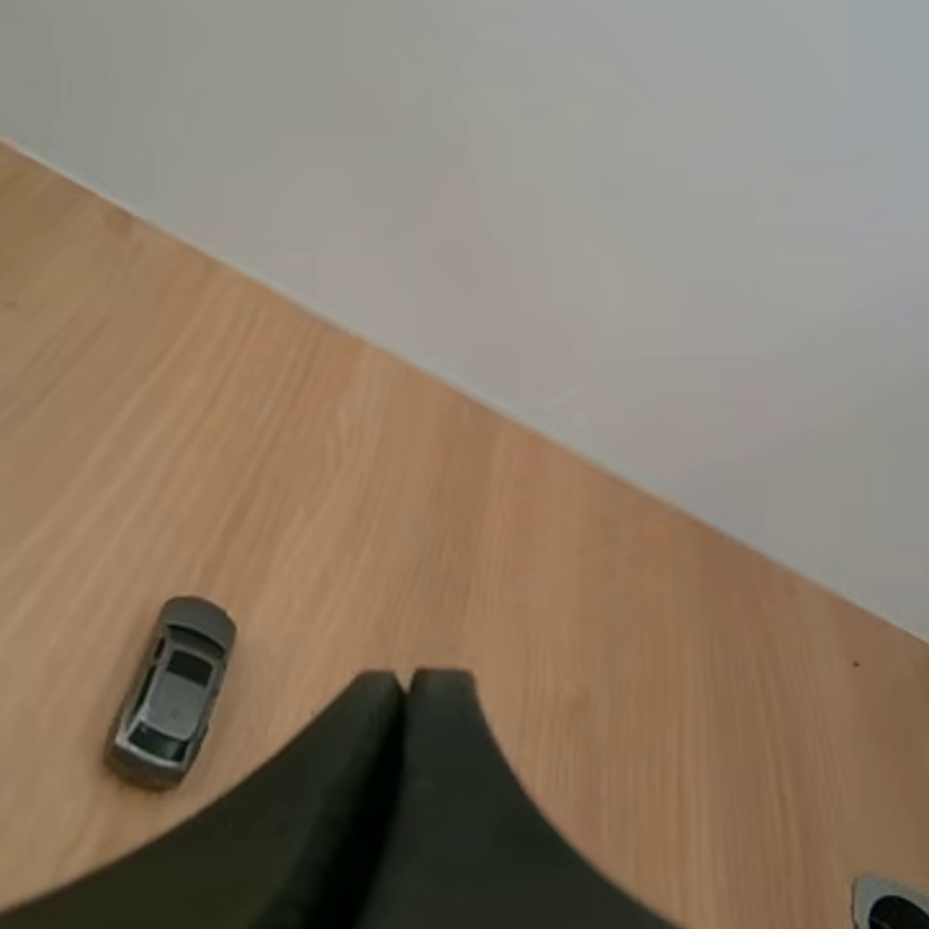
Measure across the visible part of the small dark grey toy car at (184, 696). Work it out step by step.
Real span ≈ 2.6 cm
Edges: (134, 677), (213, 708)
Apparent span = √((213 − 134)² + (708 − 677)²) = 85 px
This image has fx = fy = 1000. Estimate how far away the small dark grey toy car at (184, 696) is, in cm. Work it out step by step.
Depth = focal length × real span ÷ apparent span = 1000 × 2.6 ÷ 85 = 30.6 cm
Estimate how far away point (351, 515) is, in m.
0.427
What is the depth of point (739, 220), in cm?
46.9
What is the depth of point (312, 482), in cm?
42.8
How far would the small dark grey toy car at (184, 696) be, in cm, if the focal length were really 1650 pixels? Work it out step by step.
Depth = focal length × real span ÷ apparent span = 1650 × 2.6 ÷ 85 = 50.5 cm
